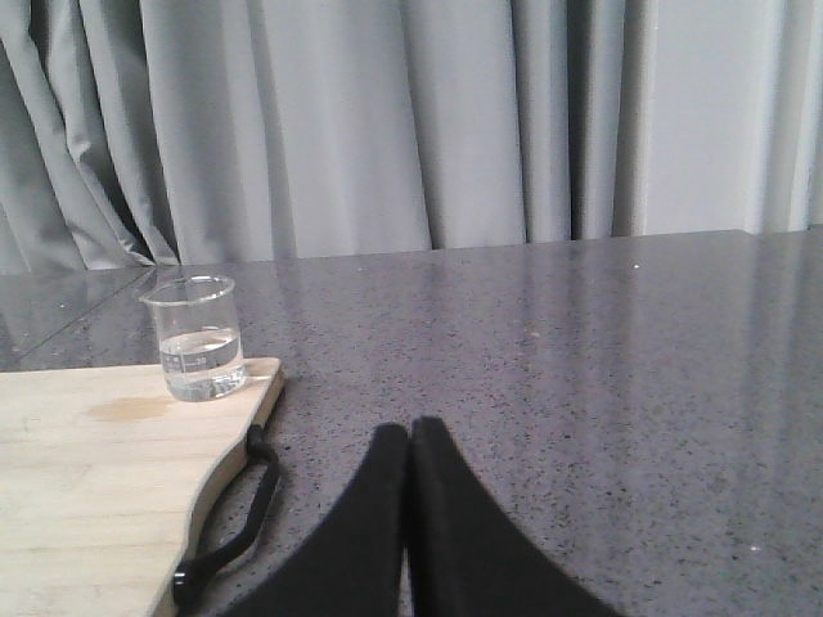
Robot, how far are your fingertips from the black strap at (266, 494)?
0.185 m
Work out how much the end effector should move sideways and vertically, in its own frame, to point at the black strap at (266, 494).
0.065 m to the left, then 0.110 m down
